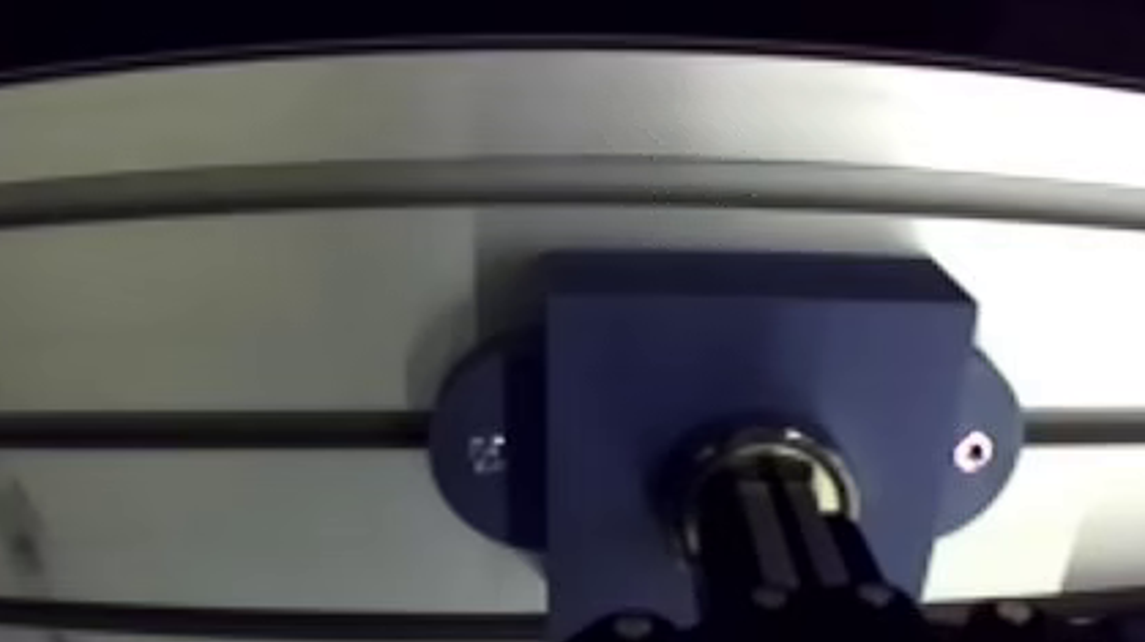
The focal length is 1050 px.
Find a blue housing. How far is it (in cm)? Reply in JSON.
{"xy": [638, 351], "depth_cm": 17.4}
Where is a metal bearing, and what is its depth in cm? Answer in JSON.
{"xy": [725, 454], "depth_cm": 17.7}
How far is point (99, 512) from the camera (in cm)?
21.3
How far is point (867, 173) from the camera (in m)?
0.190
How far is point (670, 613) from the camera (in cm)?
19.7
